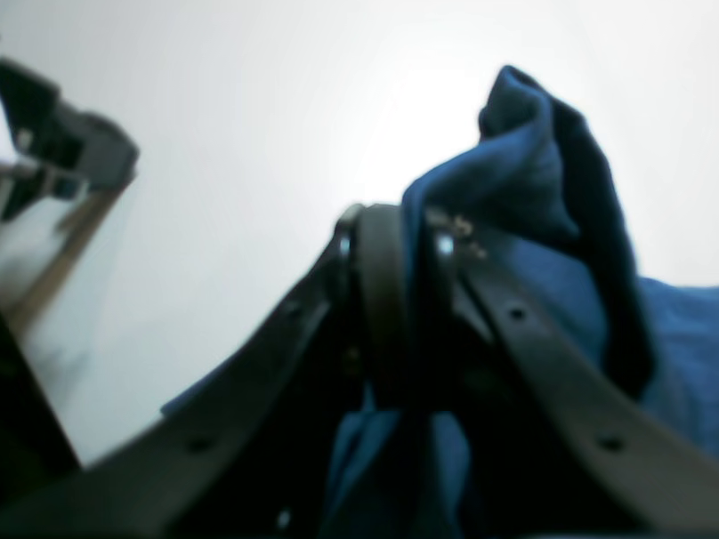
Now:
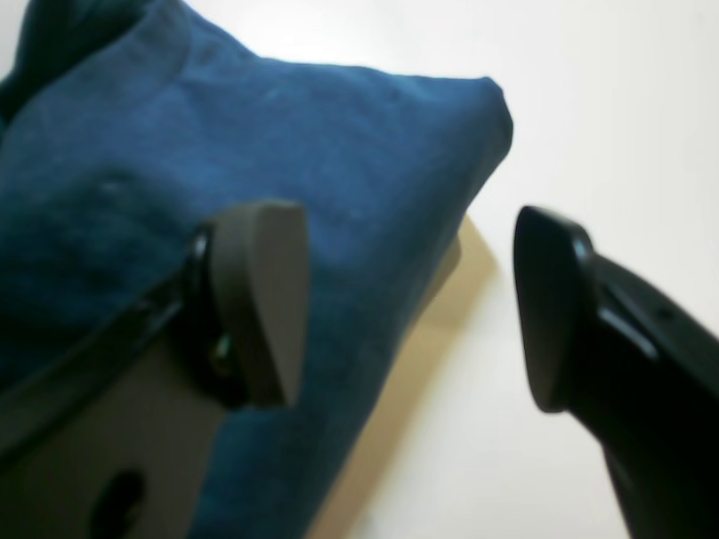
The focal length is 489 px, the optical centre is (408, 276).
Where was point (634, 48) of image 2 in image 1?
out of view
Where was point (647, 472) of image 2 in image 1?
on the gripper
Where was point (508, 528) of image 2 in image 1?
out of view
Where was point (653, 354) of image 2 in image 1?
on the gripper
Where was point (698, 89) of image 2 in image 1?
out of view
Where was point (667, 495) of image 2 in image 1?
on the gripper
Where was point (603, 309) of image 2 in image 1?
on the gripper
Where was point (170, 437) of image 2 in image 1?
on the gripper
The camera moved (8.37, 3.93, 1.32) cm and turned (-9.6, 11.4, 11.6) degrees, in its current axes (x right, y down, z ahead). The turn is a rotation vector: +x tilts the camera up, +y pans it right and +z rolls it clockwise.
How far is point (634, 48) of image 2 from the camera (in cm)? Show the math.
Match in image 1: out of view, so can't triangulate
Depth ≈ 29.8 cm
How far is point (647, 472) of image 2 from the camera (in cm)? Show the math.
Match in image 1: it moves with the camera, so can't triangulate
Depth ≈ 7.2 cm
